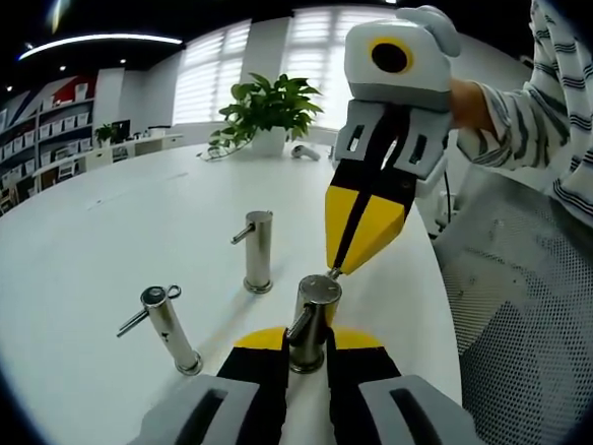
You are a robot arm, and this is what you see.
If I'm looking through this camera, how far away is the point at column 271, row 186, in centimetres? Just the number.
46.0

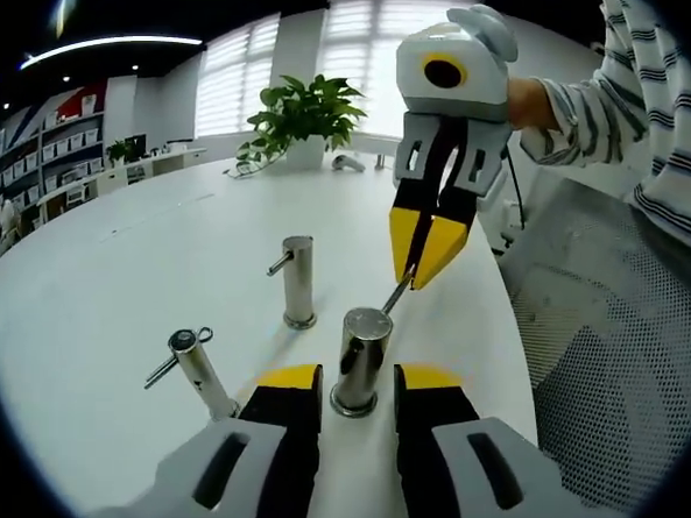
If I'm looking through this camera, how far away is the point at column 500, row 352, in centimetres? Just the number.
15.9

